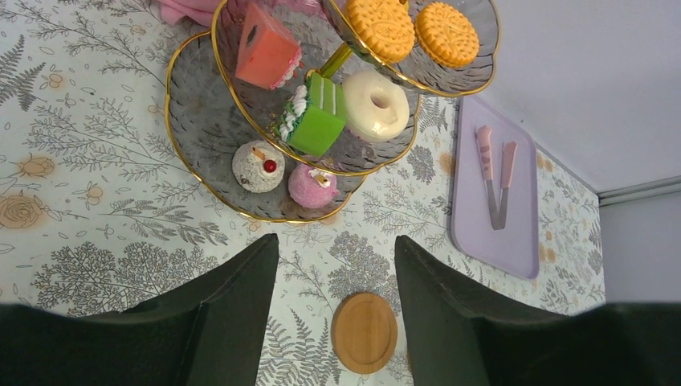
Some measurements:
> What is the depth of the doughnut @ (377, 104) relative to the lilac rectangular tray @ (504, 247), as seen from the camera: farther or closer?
closer
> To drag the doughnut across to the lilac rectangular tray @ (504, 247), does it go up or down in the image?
down
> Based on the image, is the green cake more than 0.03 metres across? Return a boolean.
true
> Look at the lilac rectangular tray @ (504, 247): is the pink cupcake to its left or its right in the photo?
left
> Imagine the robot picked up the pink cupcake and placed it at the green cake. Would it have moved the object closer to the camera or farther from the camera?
closer
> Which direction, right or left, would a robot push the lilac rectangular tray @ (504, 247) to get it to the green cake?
left
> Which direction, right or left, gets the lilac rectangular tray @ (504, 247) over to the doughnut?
left
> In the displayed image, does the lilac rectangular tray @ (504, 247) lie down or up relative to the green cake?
down
